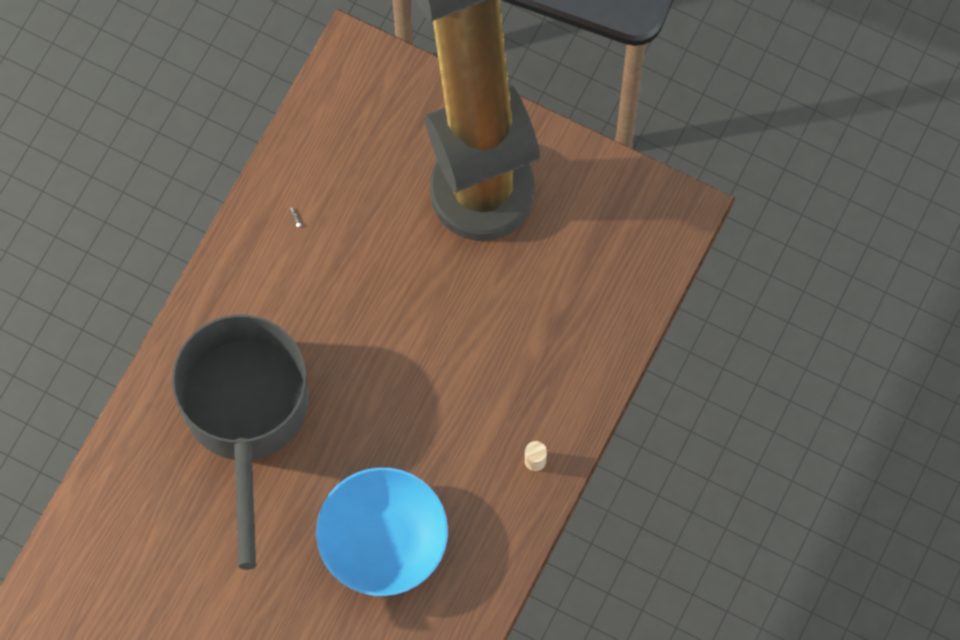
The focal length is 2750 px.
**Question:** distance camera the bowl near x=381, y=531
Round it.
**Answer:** 352 centimetres.

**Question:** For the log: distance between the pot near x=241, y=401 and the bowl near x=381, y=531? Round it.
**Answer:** 25 centimetres.

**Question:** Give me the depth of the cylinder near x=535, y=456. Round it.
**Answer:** 351 centimetres.

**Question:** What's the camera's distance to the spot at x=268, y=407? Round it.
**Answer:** 358 centimetres.

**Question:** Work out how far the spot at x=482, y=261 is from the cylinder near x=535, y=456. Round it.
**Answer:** 29 centimetres.

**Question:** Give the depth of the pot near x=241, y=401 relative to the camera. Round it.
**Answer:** 358 centimetres.

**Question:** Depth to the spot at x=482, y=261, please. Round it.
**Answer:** 364 centimetres.

